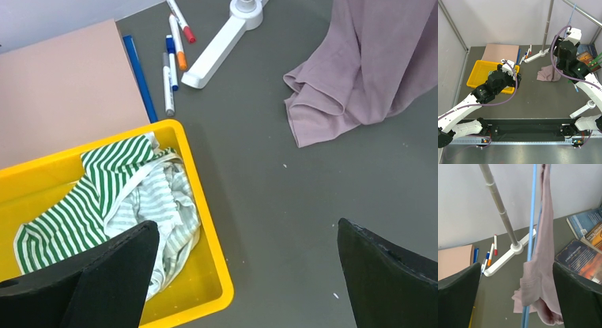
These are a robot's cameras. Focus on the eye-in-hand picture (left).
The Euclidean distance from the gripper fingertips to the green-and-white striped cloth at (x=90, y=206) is 31.9 cm.
